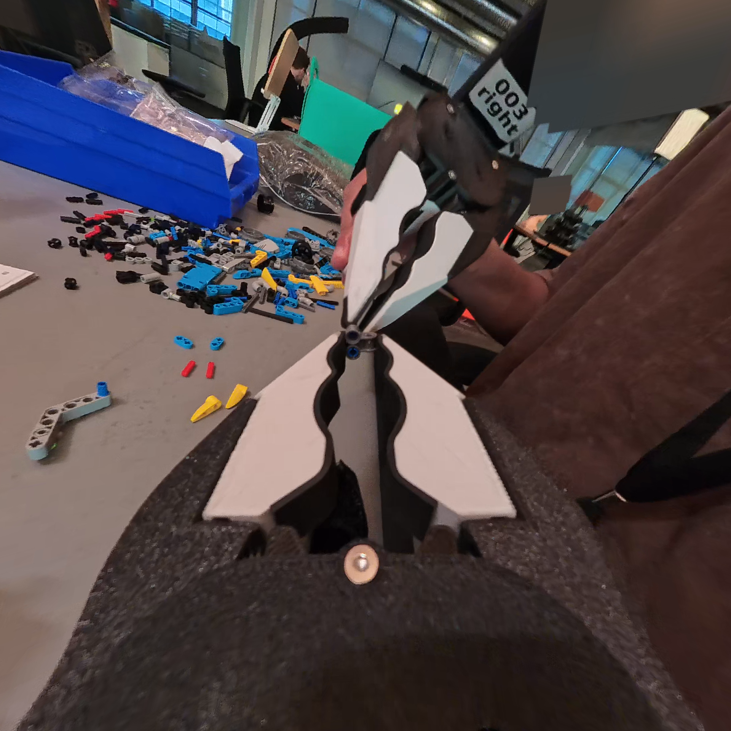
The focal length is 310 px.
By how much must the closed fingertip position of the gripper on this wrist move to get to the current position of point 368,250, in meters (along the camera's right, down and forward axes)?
(0.002, -0.043, 0.001)

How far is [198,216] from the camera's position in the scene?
43.2 cm

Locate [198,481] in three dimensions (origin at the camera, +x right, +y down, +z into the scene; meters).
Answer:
(-0.038, 0.026, 0.069)

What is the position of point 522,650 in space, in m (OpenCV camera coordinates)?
(0.022, 0.039, 0.043)

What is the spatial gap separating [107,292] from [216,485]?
0.297 m

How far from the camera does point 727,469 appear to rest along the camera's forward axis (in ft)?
0.493

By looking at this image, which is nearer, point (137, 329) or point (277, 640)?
point (277, 640)

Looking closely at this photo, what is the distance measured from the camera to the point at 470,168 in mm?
187

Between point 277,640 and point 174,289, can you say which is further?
point 174,289

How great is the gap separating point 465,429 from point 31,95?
56.4cm

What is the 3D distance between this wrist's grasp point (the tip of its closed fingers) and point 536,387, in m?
0.194

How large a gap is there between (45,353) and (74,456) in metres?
0.090

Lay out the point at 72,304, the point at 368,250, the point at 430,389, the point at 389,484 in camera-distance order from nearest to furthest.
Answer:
the point at 430,389
the point at 368,250
the point at 389,484
the point at 72,304

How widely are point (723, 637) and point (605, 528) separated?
0.059 metres

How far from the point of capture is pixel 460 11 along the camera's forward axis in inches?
171.33

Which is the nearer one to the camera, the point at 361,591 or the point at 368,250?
the point at 361,591

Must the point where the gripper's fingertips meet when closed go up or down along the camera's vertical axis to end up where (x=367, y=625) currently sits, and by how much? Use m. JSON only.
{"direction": "down", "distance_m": 0.052}

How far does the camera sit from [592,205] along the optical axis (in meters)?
4.938

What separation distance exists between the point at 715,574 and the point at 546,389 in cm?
14.1

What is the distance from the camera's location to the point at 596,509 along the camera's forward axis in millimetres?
197

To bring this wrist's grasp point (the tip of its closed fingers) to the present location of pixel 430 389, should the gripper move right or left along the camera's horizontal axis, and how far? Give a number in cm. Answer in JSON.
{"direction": "right", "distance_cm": 2.1}

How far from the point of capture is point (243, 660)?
0.041 m

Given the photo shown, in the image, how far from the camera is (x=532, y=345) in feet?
0.972

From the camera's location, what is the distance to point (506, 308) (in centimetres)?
34.6

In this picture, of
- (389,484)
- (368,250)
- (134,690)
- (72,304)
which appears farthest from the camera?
(72,304)

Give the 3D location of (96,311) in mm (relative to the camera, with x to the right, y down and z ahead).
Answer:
(-221, -44, 251)

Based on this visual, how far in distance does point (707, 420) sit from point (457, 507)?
0.193 meters
